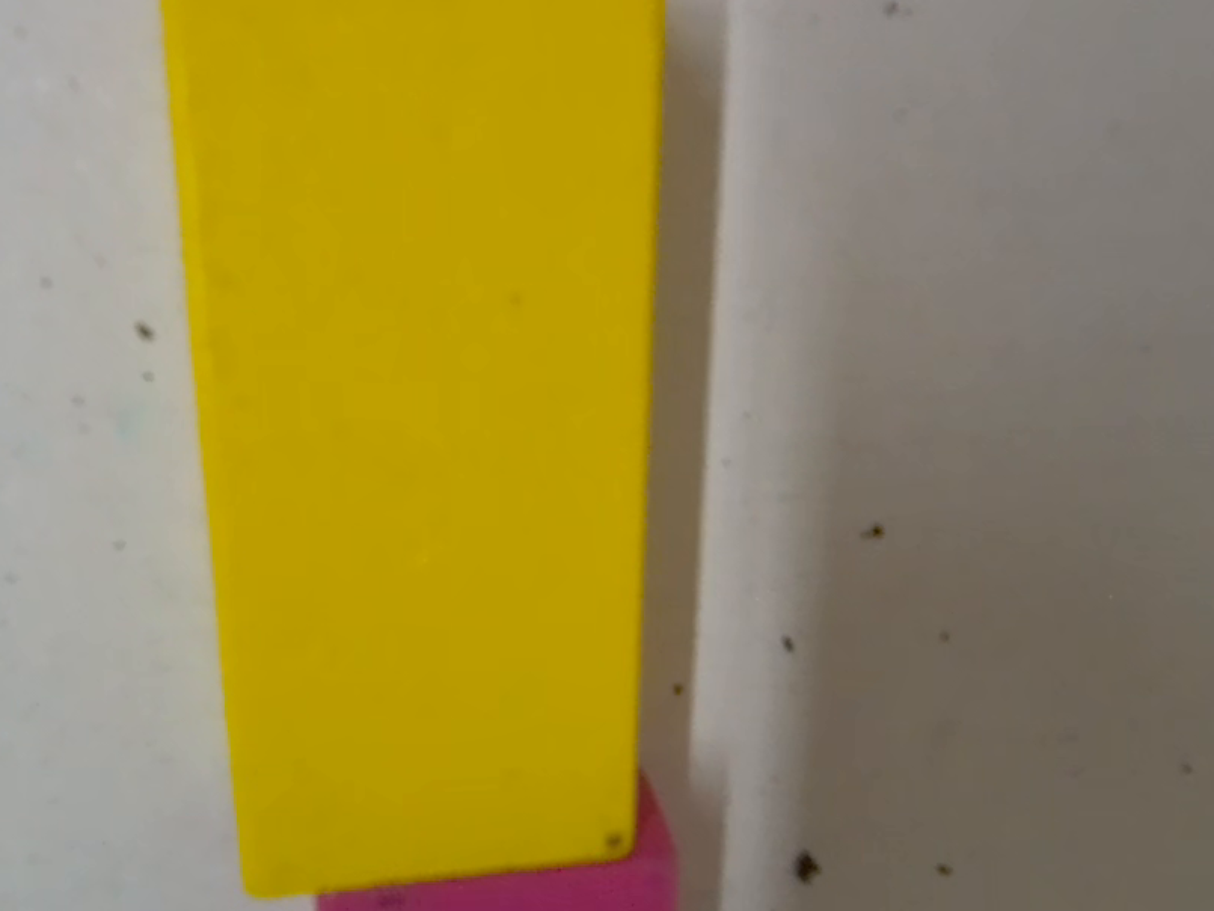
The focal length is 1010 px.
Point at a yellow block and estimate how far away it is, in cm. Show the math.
Pixel: (415, 89)
Edges: (201, 414), (647, 414)
Span in the image = 647 - 201 = 446 px
Actual span ~ 3.0 cm
Depth = focal length * actual span / span in the image = 1010 * 3.0 / 446 = 6.8 cm
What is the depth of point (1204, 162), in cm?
8.9
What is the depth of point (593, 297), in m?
0.068
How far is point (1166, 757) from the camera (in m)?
0.109
